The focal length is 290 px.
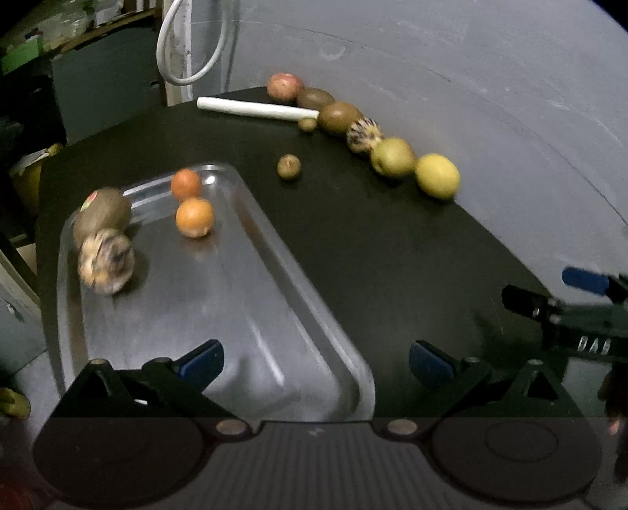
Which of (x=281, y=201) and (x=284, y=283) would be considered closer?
(x=284, y=283)

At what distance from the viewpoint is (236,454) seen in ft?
0.158

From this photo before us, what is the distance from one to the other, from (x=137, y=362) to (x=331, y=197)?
25.2 centimetres

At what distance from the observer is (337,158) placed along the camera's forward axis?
369mm

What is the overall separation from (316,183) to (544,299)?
0.264 m

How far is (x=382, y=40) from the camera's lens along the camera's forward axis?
307 millimetres

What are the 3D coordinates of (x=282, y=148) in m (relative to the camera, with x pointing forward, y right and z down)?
(0.363, -0.048, -0.165)

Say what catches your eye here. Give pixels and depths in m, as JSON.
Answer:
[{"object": "black table", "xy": [353, 243], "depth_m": 0.280}, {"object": "green pear", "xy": [392, 157], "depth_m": 0.318}, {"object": "kiwi", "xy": [102, 214], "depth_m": 0.199}, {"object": "white tube", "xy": [257, 109], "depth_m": 0.397}, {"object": "speckled fruit", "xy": [106, 261], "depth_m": 0.175}, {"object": "small brown fruit", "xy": [289, 167], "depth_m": 0.303}]

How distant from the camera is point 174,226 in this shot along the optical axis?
0.255 metres

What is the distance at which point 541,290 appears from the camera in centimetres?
29.3

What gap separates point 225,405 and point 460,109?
15.51 inches

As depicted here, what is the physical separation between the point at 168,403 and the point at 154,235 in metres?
0.221

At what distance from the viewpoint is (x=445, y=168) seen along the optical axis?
1.030 ft

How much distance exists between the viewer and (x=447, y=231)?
319 mm

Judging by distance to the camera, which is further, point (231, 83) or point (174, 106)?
point (231, 83)

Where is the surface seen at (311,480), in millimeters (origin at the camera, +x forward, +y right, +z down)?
(42, -1, 37)

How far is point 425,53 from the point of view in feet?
0.906

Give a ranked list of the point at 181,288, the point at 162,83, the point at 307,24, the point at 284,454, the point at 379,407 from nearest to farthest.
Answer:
1. the point at 284,454
2. the point at 379,407
3. the point at 181,288
4. the point at 307,24
5. the point at 162,83
